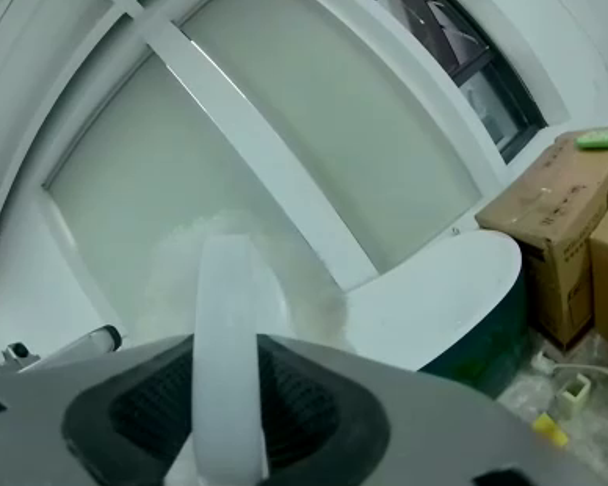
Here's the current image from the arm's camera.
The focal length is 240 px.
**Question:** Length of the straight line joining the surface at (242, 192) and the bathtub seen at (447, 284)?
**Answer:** ~114.0 cm

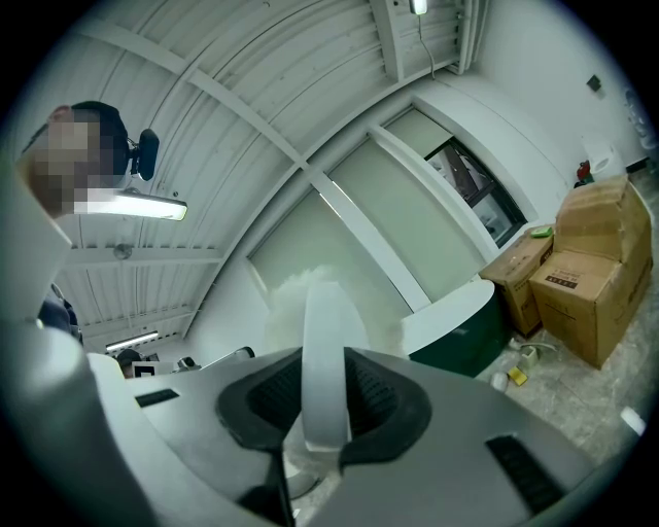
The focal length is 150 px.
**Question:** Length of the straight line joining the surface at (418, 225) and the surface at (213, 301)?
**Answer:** ~358.6 cm

